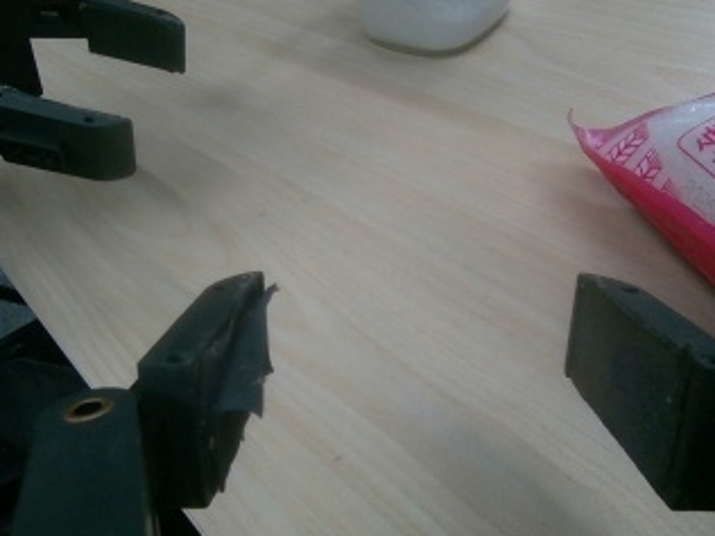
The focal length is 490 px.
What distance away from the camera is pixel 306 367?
16.0 centimetres

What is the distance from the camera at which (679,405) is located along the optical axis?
0.060 m

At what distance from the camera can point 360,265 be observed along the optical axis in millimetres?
181

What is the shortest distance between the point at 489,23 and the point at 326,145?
114 mm

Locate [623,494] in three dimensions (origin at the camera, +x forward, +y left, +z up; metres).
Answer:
(0.121, -0.067, -0.057)

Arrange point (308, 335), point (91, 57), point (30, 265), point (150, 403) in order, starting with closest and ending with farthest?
point (150, 403) → point (308, 335) → point (30, 265) → point (91, 57)

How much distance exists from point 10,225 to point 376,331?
0.190 m

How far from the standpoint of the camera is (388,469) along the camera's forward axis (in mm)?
136

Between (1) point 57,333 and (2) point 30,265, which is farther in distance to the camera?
(2) point 30,265

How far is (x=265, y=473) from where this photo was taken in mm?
142

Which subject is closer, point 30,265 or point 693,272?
point 693,272

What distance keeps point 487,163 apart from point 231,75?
164 mm

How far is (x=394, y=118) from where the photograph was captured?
9.10 inches

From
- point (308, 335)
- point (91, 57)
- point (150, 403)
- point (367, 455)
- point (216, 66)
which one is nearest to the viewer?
point (150, 403)

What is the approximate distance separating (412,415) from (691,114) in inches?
4.91

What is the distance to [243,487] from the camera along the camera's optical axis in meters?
0.140

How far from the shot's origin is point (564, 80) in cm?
22.6

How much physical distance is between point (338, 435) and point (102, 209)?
0.525 ft

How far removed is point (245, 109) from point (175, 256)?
3.84 inches

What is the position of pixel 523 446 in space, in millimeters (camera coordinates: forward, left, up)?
(133, -45, -49)

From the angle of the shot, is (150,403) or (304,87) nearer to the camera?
(150,403)

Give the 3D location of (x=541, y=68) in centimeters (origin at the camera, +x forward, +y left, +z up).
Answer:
(23.4, -8.9, 9.6)

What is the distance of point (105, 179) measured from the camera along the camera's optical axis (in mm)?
167
